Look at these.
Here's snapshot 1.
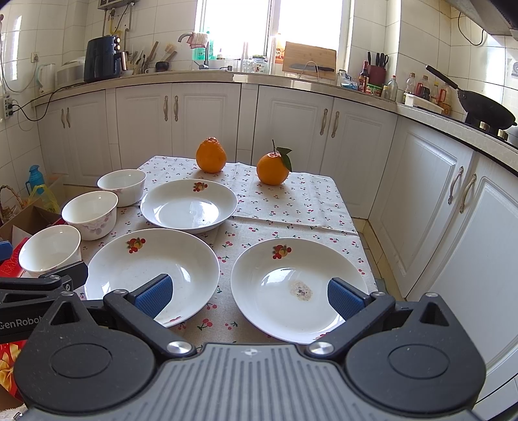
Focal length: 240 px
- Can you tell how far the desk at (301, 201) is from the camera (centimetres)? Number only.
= 55.2
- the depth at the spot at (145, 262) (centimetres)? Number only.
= 32.7
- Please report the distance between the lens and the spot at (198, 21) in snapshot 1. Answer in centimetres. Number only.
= 126.2
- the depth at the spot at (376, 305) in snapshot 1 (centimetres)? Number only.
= 7.6
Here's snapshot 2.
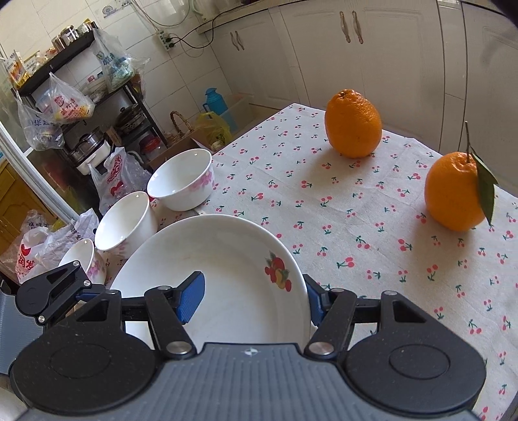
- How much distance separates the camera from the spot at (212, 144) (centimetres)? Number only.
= 131.7
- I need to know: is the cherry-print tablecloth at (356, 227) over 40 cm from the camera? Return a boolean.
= False
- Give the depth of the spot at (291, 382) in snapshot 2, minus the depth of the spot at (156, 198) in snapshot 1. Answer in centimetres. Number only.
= -41.0
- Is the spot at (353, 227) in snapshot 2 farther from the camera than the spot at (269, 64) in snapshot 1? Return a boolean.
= False
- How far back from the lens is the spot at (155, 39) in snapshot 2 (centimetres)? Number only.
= 123.4
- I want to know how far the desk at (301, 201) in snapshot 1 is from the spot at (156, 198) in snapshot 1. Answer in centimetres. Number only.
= 32.1
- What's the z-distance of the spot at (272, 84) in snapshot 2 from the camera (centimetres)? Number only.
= 133.0
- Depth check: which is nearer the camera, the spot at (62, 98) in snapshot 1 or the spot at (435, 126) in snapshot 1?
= spot at (435, 126) in snapshot 1
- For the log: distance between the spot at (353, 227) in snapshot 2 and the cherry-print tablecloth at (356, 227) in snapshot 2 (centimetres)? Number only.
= 0.4
